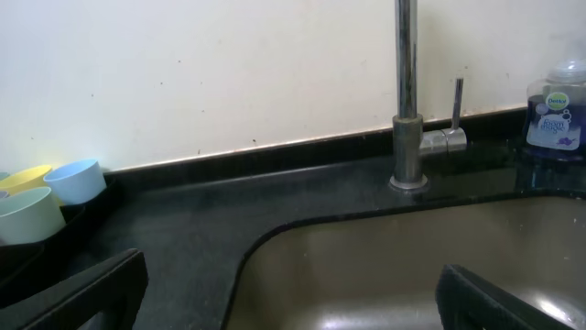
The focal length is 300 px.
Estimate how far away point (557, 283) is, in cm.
38.0
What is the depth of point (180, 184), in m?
0.554
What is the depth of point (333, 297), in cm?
43.5
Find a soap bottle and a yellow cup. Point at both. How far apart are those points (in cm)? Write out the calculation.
Soap bottle: pixel (554, 131), depth ≈ 40.6 cm
Yellow cup: pixel (25, 180), depth ≈ 53.5 cm
Difference across the image ≈ 84.1 cm
Depth difference = 53.5 − 40.6 = 12.9 cm
Straight-line distance = √(difference across the image² + depth difference²) = √(84.1² + 12.9²) = 85.1 cm
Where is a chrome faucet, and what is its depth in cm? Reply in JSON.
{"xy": [416, 145], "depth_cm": 39.2}
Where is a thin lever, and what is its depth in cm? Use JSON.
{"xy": [454, 118], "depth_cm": 39.0}
